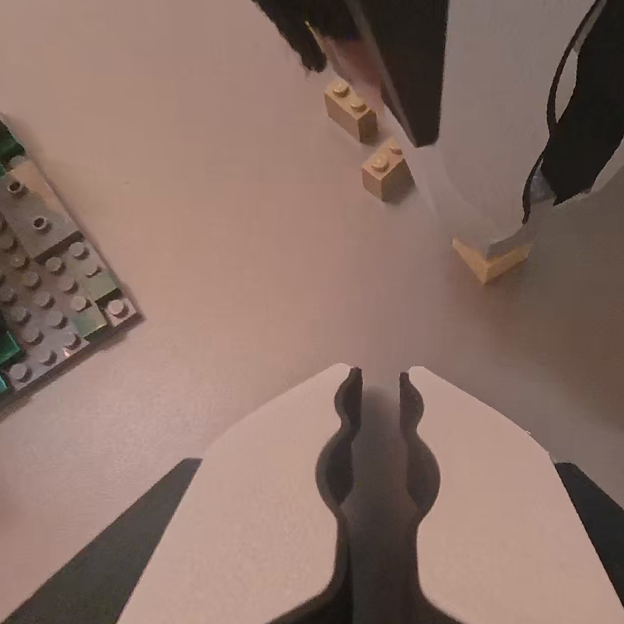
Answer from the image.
- how much deeper in the frame is pixel (x=130, y=261) than pixel (x=600, y=24)
- Approx. 3.0 inches
- how much deeper in the frame is pixel (x=8, y=394) than pixel (x=608, y=436)
- Approx. 1.2 inches
- how much deeper in the frame is pixel (x=134, y=291) than pixel (x=347, y=585)
- Approx. 4.1 inches
- If I'm looking through this camera, how far away is pixel (x=412, y=88)?
- Approx. 3.2 inches
- Please compute the straight-line distance between pixel (x=412, y=88) and pixel (x=134, y=291).
- Approx. 4.7 inches
